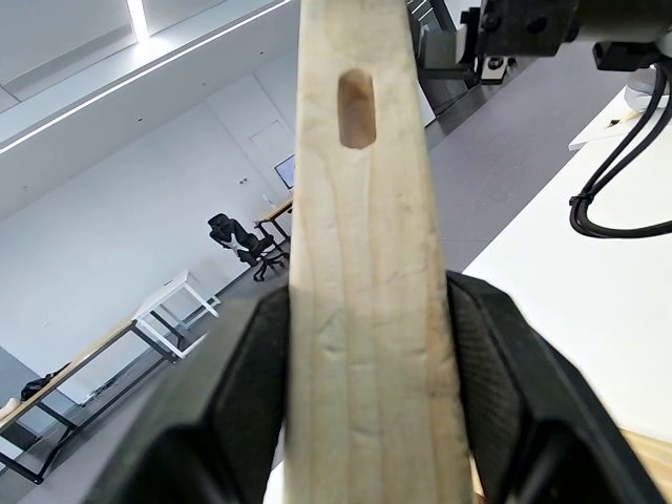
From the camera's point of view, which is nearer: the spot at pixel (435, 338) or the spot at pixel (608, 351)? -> spot at pixel (435, 338)
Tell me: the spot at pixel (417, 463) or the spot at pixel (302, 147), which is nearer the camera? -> spot at pixel (417, 463)
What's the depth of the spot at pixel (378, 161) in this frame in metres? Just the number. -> 0.09
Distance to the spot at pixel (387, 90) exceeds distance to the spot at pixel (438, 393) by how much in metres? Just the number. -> 0.02
